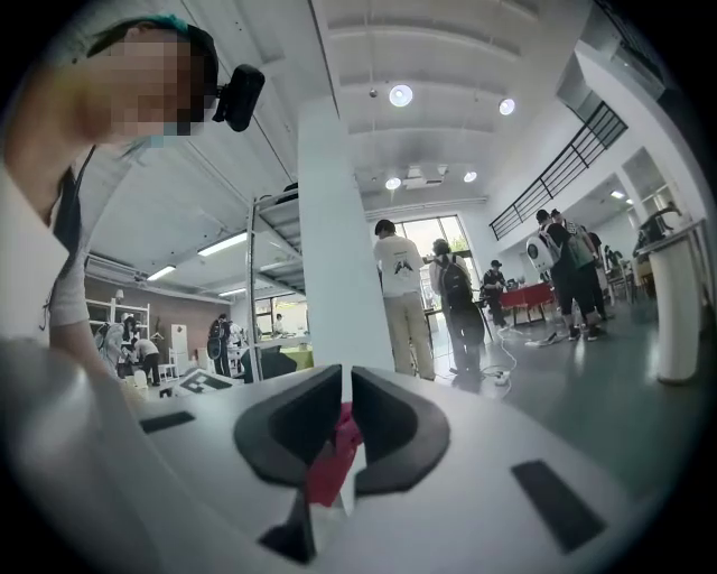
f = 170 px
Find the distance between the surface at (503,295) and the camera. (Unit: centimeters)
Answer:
I'd say 267.1 cm.
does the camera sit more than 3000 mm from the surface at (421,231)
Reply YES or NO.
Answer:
YES
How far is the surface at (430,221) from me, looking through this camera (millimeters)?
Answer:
Looks like 5980 mm.
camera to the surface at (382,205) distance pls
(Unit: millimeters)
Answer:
Close to 5694 mm.
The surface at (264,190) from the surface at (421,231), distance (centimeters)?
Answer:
Best guess: 552.6 cm.
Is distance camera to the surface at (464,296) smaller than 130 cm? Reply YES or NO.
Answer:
NO
